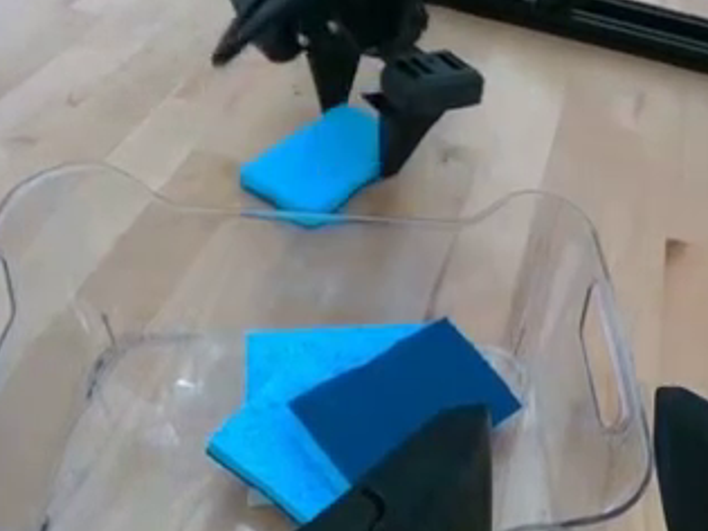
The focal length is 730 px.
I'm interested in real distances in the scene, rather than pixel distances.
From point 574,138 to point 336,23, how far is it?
0.681 feet

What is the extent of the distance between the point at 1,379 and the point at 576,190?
36.9 cm

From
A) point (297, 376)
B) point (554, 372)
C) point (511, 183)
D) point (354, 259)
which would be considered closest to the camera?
point (297, 376)

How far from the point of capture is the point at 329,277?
1.477ft

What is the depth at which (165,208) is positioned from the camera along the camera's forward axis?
1.600 ft

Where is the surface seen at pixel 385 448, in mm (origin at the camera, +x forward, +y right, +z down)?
(321, 15, 80)

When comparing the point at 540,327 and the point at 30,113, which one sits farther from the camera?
the point at 30,113

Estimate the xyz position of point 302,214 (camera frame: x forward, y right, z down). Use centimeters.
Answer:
(48.1, -3.0, -3.2)

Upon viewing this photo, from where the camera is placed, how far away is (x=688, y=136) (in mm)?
564

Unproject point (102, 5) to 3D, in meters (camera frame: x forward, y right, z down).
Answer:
(0.655, -0.202, -0.214)

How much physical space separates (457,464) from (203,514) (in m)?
0.296

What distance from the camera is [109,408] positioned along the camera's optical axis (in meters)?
0.387

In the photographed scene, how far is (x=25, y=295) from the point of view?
43.9cm

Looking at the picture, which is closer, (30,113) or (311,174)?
(311,174)

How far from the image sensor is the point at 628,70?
626 mm

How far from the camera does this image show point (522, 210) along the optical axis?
495 mm

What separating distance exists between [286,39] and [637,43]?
14.40 inches

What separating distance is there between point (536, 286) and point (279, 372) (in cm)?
17.8

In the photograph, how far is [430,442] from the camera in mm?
87

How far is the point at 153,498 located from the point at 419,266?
0.198 meters

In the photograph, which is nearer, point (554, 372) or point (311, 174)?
point (554, 372)

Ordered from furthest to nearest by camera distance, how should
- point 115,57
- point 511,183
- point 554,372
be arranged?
point 115,57
point 511,183
point 554,372

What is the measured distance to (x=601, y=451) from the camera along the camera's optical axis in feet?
1.198
